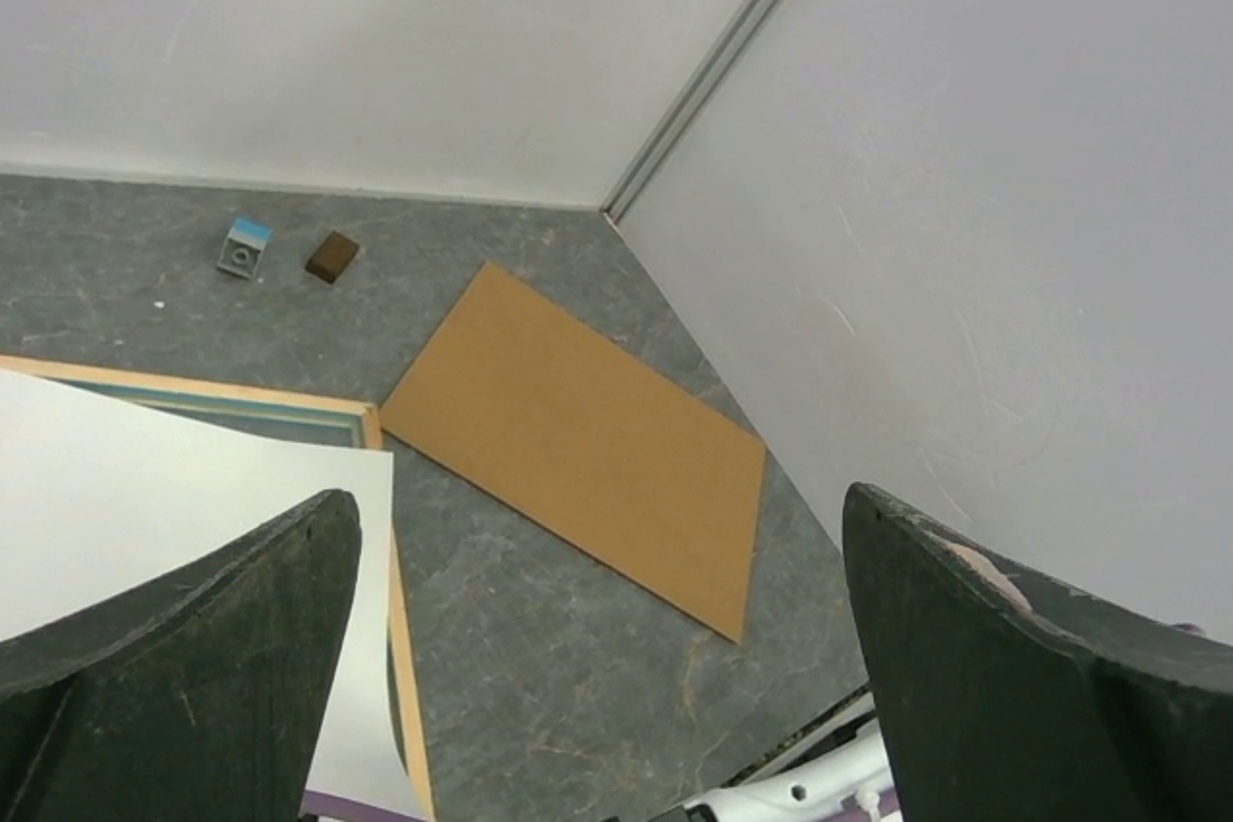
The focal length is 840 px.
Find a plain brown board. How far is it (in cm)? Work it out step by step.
Pixel: (524, 401)
Edges: (429, 341), (752, 539)
Size in the image = √((752 − 429)² + (539 − 341)²) = 379 px
True size ≈ 40.2 cm
Distance from the camera = focal length × true size / size in the image = 840 × 40.2 / 379 = 89.1 cm
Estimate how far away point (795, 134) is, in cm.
101.8
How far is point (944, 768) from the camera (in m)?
0.10
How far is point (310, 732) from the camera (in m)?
0.12
